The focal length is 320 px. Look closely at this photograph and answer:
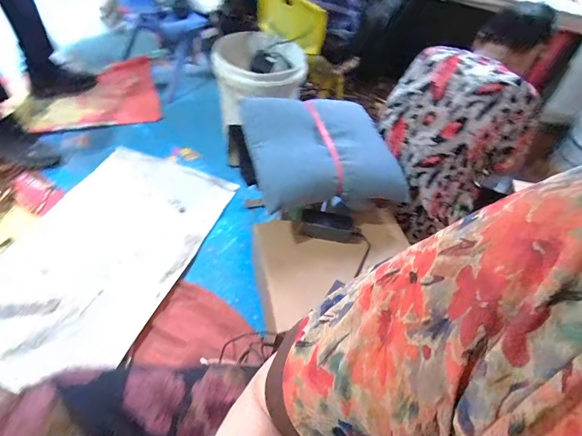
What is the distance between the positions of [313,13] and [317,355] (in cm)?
118.7

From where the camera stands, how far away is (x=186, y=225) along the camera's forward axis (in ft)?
3.495

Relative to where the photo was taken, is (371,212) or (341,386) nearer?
(341,386)

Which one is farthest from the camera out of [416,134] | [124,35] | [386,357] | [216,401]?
[124,35]

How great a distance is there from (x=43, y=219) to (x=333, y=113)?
95.3cm

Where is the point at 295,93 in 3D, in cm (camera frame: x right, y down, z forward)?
(1.4, -43.3, 111.3)

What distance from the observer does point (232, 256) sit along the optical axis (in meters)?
1.009

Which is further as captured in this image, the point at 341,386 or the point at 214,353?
the point at 214,353

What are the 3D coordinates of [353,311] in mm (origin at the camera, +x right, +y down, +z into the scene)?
(38, 57, 197)

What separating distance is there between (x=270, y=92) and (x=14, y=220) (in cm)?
90.5

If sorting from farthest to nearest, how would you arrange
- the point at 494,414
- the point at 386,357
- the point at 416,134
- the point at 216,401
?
1. the point at 416,134
2. the point at 216,401
3. the point at 386,357
4. the point at 494,414

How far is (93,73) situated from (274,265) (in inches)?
54.58

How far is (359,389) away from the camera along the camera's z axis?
175 mm

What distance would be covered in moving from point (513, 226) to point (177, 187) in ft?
3.751

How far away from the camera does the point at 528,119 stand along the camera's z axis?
858 mm

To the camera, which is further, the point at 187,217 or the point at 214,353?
the point at 187,217

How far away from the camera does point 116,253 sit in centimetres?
96.5

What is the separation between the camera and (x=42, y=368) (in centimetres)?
74.0

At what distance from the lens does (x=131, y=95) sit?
57.97 inches

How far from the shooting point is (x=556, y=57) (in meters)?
1.323

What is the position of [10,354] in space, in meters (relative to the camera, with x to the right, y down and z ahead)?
(-0.638, 0.311, 0.733)

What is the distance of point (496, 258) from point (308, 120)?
77.2 cm

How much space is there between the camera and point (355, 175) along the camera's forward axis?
0.768 m
